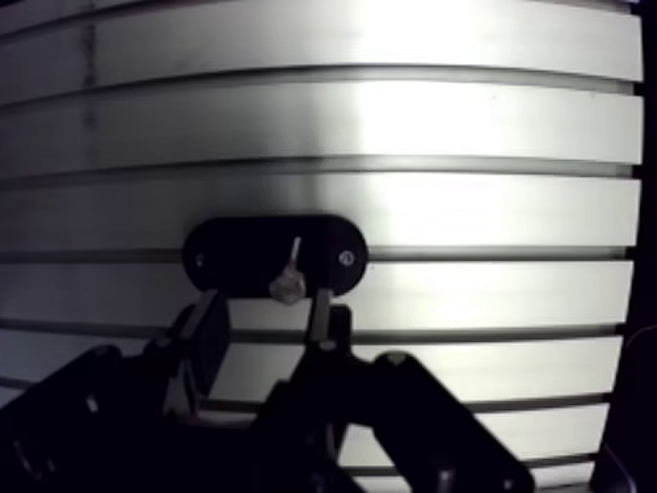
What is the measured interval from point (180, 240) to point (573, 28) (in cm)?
25.7

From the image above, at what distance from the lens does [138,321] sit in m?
0.300

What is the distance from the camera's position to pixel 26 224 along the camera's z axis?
0.293 metres

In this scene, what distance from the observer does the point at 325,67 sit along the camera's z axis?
0.264 metres

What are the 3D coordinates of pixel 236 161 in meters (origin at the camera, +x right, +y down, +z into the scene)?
(-0.052, -0.048, 0.278)

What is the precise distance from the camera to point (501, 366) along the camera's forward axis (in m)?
0.287

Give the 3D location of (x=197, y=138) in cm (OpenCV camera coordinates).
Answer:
(-7.4, -6.1, 27.1)

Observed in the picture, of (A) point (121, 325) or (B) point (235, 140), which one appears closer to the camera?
(B) point (235, 140)

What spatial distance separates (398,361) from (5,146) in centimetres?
29.8

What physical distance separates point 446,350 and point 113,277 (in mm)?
210

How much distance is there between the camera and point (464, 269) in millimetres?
276

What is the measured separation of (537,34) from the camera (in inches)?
9.54

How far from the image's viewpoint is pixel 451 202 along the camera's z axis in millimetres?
268

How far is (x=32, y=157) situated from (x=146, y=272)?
111 mm

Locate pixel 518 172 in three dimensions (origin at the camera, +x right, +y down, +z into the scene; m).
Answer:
(0.106, -0.042, 0.266)

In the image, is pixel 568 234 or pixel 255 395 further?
pixel 255 395

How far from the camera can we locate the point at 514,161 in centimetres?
26.5

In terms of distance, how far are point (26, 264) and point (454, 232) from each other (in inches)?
10.99

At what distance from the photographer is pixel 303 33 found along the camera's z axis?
25.4cm

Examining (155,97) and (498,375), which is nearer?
(155,97)

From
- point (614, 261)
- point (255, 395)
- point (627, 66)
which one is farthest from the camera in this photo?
point (255, 395)

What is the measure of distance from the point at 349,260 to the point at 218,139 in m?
0.099

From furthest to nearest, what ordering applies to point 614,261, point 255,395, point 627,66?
1. point 255,395
2. point 614,261
3. point 627,66
